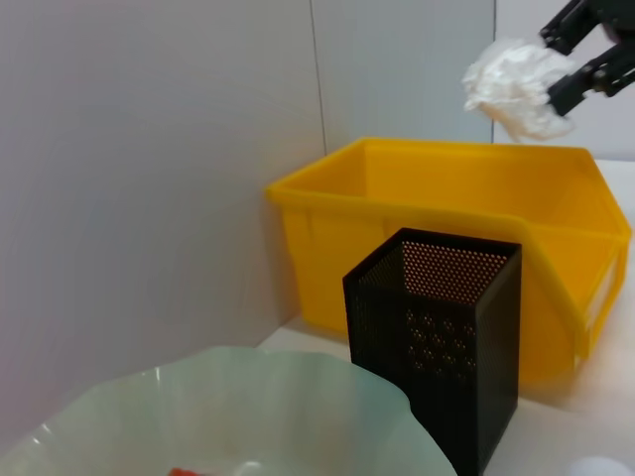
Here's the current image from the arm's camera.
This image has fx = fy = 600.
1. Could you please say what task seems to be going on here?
The gripper seems to be moving a crumpled white item into or out of the yellow bin.
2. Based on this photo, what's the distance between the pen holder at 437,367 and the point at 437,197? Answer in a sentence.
My estimate is 223 mm.
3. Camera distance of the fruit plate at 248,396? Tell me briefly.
Roughly 345 mm.
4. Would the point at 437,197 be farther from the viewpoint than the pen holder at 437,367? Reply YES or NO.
YES
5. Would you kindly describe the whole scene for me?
A black mesh holder stands in front of an open yellow bin on a white surface, with pale grey panels behind. A pale dish with a wavy rim is in the foreground, with something red partly visible inside it. At the upper right, dark gripper fingers are at a crumpled white item above the bin.
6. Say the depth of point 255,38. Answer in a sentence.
That's 412 mm.
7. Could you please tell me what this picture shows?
It shows a yellow bin, a black mesh holder and a pale scalloped dish on a white surface, with a dark gripper and a crumpled white item at the upper right.
